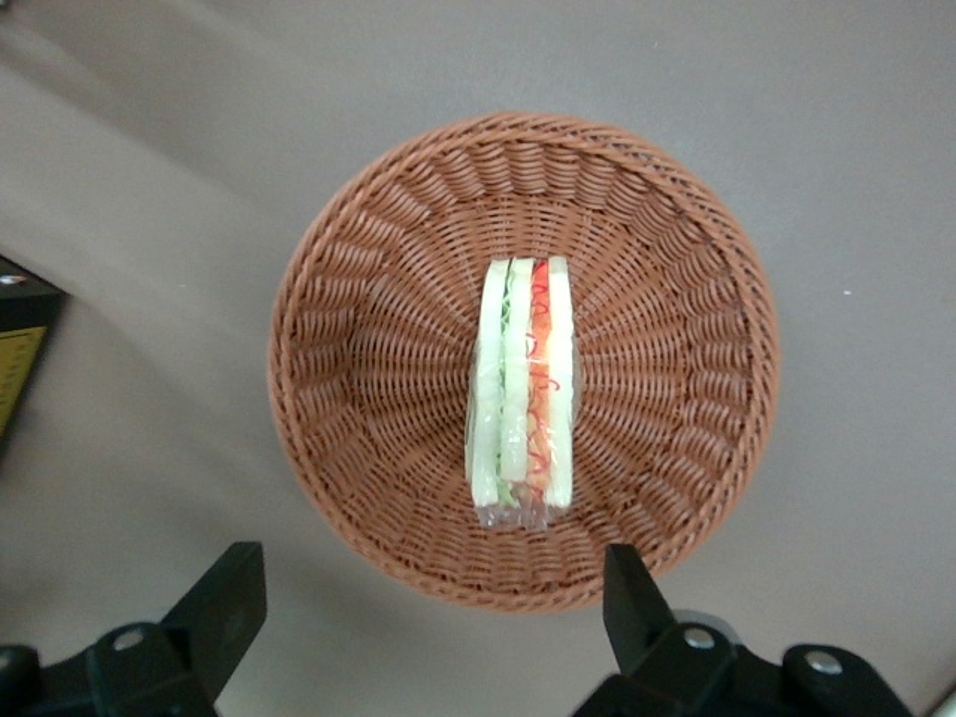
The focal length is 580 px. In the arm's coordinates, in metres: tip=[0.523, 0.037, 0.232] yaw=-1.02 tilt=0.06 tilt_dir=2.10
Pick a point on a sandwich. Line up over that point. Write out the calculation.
Sandwich: pixel (522, 393)
Where the gripper would land: (470, 431)
Offset right in the image ≈ 0.026 m
Offset up in the image ≈ 0.017 m
Image right, in the arm's axes = (cos(yaw), sin(yaw)) = (cos(-1.02), sin(-1.02)) = (0.523, -0.852)
Image up, in the arm's axes = (-sin(yaw), cos(yaw)) = (0.852, 0.523)
Move = offset right × image right + offset up × image up = 0.026 × (0.523, -0.852) + 0.017 × (0.852, 0.523) = (0.028, -0.013) m
Goal = tip + move = (0.523, 0.037) + (0.028, -0.013) = (0.551, 0.024) m
Length of the move = √(0.028² + (-0.013)²) = 0.031 m
Lined up before the move (within 0.02 m)? 0.031 ≥ 0.02, so no
